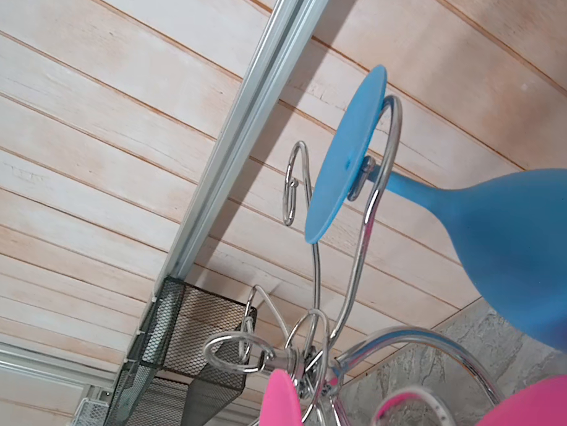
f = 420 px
Work out how far pixel 173,168 is from the camera's viewpoint. Use m. Reply in plain English.
Looks like 0.484 metres.

Camera-to-pixel 277,145 range, in m? Reply in plain English.
It's roughly 0.443 metres from the lens.

depth from camera for pixel 499,278
Use m. Reply in plain English.
Somewhere near 0.179 metres.

What distance separates pixel 420,127 from the camera, in m? Reply in plain English.
The depth is 0.404 metres.

In terms of distance from the camera, by what margin does pixel 38,104 exceed pixel 407,79, in m? Reply in plain English.
Looks like 0.074 metres.

What is the depth value of pixel 121,67, in m? Reply in plain English.
The depth is 0.409 metres.

From pixel 277,145, how far is pixel 407,79, in m? Reply in plain English.
Close to 0.144 metres.

